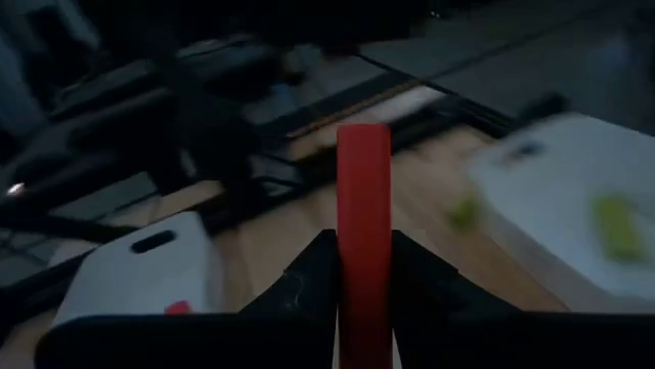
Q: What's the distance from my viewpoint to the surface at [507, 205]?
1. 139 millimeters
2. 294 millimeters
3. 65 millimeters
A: 2. 294 millimeters
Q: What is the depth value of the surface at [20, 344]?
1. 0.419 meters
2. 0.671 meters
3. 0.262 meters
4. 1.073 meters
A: 1. 0.419 meters
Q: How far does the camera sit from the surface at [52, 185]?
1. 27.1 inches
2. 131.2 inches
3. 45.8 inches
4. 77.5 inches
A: 1. 27.1 inches
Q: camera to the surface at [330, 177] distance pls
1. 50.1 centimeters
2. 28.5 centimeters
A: 1. 50.1 centimeters
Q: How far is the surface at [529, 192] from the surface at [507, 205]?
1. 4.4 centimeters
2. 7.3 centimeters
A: 2. 7.3 centimeters
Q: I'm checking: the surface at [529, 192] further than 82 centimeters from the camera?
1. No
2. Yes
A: 1. No
